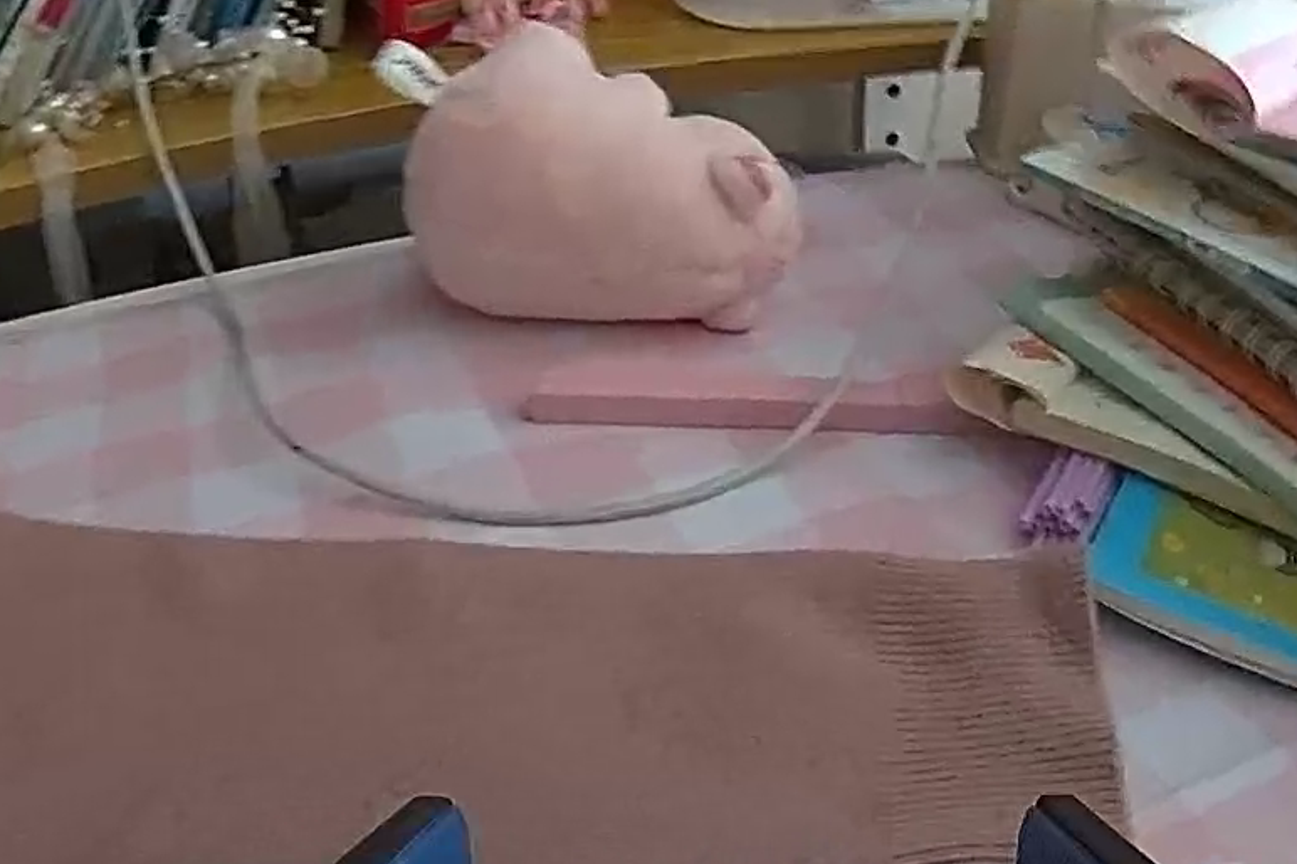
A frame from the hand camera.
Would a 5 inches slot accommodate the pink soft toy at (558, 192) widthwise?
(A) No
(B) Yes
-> (B)
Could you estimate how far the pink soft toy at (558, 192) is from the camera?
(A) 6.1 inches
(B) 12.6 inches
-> (B)
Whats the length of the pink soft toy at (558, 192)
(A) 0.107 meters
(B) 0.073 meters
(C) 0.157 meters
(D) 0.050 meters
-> (A)
